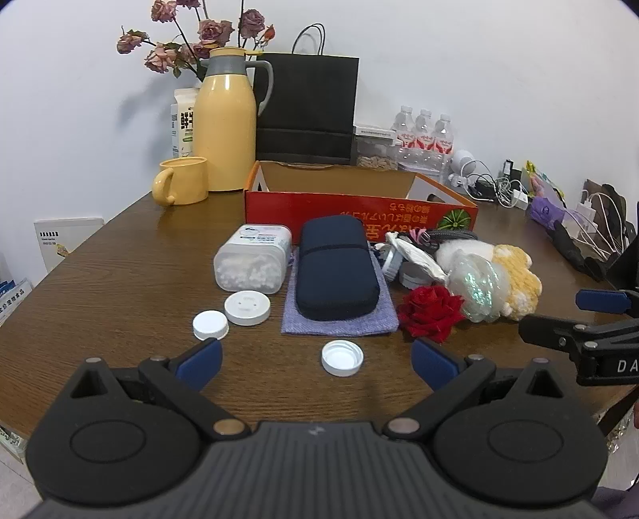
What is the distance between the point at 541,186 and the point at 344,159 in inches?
28.03

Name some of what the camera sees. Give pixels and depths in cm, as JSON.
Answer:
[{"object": "wooden counter", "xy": [120, 280], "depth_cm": 28.3}, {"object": "lilac cloth", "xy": [340, 323], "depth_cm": 24.7}, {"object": "navy case", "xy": [338, 272], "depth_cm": 26.7}, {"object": "upturned white cap", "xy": [342, 357], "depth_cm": 21.1}]

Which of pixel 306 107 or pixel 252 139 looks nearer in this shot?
pixel 252 139

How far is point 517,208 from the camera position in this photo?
29.41 inches

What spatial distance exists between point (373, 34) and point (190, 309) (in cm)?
84.4

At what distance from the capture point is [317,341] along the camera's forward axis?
23.4cm

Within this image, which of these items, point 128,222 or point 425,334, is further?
point 128,222

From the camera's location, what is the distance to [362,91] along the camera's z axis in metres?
0.734

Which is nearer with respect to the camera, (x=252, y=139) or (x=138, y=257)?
(x=138, y=257)

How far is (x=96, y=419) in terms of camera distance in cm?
4.9

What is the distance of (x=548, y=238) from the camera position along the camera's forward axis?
21.56 inches

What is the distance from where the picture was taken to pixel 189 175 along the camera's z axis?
1.605 ft

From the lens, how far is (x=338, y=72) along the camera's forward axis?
0.609 m

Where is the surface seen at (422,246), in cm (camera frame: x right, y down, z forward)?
(11.8, -2.2, 32.3)

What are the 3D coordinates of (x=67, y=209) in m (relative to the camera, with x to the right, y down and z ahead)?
(-0.946, -0.216, 0.813)

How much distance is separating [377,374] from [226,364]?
11.2 cm

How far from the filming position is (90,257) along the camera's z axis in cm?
32.0

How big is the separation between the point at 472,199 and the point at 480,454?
85.8 cm
